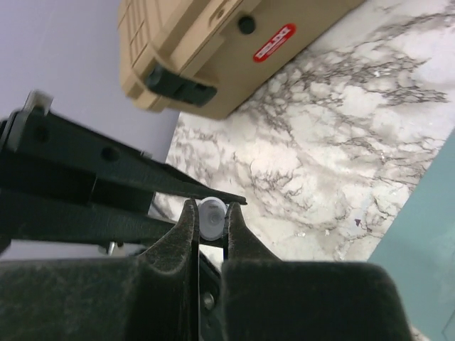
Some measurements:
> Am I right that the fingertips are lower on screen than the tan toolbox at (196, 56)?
Yes
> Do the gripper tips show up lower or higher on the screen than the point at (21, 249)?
Higher
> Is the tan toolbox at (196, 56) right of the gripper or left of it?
Left
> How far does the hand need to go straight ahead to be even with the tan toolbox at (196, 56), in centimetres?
27.9 centimetres
